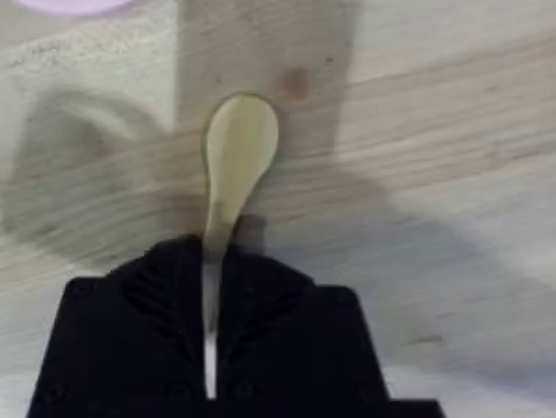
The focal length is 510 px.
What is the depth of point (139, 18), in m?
0.17
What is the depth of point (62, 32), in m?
0.17
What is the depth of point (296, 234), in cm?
20.3
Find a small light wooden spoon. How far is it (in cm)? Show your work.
Location: (242, 136)
Opposite edges: (205, 249), (256, 96)
Size in pixels = sqrt((256 - 205)^2 + (249 - 96)^2) = 161 px
Physical size: about 5.8 cm
Depth = focal length * physical size / size in pixels = 510 * 5.8 / 161 = 18.4 cm
